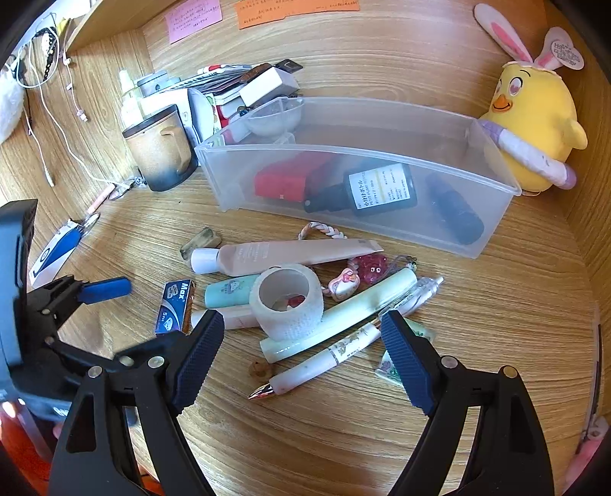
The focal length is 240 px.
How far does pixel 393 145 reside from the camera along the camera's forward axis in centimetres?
26.0

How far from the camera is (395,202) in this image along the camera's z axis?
0.154 meters

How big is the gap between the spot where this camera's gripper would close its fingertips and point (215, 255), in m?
0.087

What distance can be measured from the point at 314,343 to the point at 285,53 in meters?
0.423

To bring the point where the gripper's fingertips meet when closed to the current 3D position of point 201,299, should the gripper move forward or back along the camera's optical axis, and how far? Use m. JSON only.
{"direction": "forward", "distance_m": 0.041}

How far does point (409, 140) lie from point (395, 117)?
0.112 feet

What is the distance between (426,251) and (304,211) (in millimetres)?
108

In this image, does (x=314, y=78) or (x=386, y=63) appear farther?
(x=314, y=78)

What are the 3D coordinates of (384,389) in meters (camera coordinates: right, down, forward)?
(0.047, 0.077, 0.111)

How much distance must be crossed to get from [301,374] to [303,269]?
0.192 ft

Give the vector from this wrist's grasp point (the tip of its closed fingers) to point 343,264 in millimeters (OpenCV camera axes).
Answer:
(30, -28, 42)

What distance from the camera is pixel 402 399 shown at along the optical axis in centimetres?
10.5

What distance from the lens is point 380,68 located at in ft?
0.867

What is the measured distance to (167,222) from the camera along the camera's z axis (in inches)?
9.87

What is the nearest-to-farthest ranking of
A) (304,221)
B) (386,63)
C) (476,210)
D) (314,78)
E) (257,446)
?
(257,446) → (476,210) → (304,221) → (386,63) → (314,78)

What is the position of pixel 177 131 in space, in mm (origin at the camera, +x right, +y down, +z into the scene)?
(-152, -150, 233)

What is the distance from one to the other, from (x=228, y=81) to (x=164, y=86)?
20.6 cm

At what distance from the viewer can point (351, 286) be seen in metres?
0.148

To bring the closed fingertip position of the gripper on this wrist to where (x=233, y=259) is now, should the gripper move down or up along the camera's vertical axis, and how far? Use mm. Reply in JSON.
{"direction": "up", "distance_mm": 32}

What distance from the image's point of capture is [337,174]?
156 mm

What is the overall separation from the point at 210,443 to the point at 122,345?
4.59 inches

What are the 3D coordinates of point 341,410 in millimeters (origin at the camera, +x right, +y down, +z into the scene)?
(22, 86, 107)

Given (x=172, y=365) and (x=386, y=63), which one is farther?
(x=386, y=63)

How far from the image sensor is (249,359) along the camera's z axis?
13.5 centimetres

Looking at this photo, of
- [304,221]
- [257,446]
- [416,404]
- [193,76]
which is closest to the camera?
[416,404]

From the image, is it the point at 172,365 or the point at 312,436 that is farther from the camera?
the point at 312,436

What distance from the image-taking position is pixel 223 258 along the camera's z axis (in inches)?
6.78
